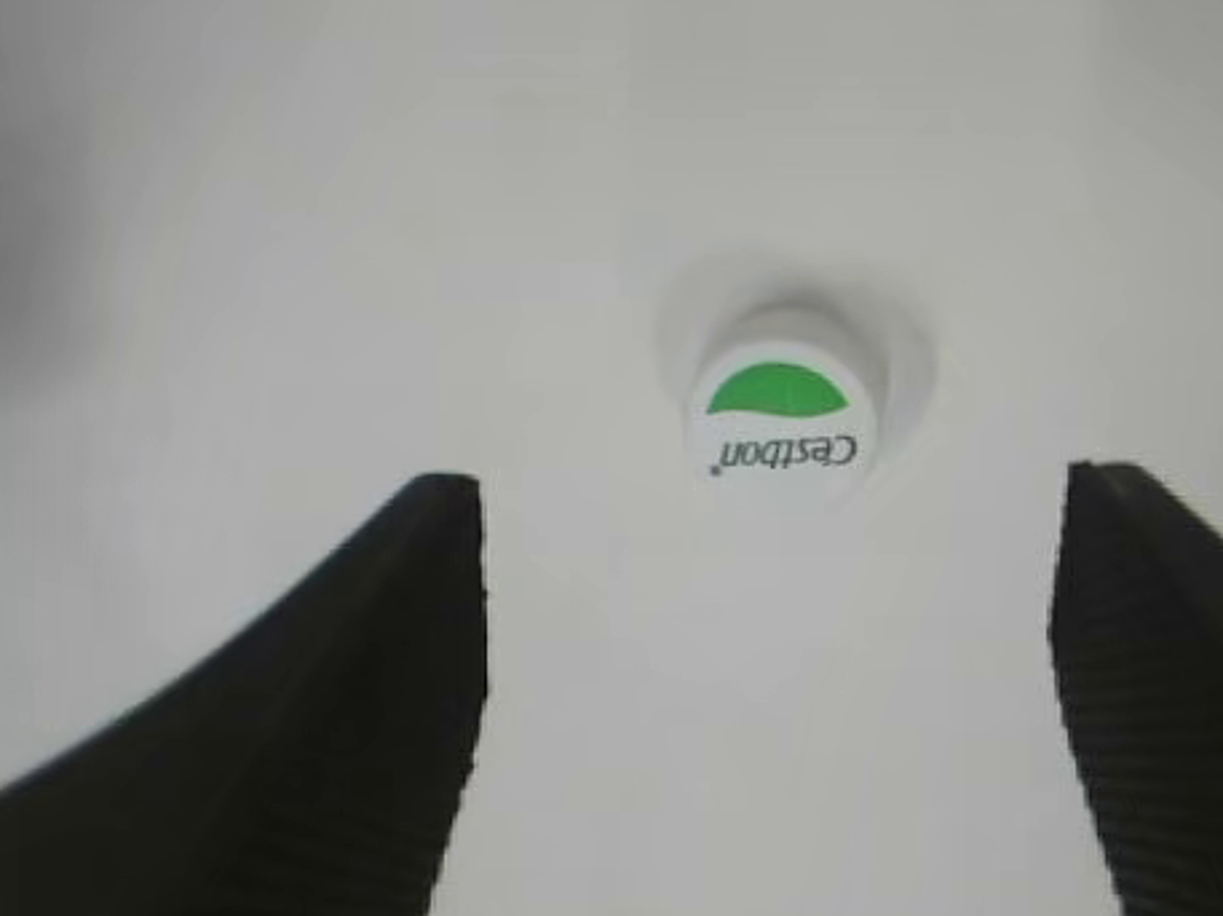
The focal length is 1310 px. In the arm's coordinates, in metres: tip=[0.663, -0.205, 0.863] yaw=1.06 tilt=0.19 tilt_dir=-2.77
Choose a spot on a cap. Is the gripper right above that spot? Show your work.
Cap: pixel (785, 416)
Spot straight below the gripper: (830, 337)
Error right in the picture ≈ -0.006 m
Error up in the picture ≈ -0.010 m
Picture right, in the arm's axes = (cos(yaw), sin(yaw)) = (cos(1.06), sin(1.06)) = (0.489, 0.872)
Picture up, in the arm's axes = (-sin(yaw), cos(yaw)) = (-0.872, 0.489)
Move = error right × picture right + error up × picture up = -0.006 × (0.489, 0.872) + (-0.010) × (-0.872, 0.489) = (0.006, -0.010) m
New position = tip + move = (0.663, -0.205) + (0.006, -0.010) = (0.669, -0.215) m
Length of the move = √(0.006² + (-0.010)²) = 0.012 m
Lined up (within 0.02 m)? 0.012 < 0.02, so yes
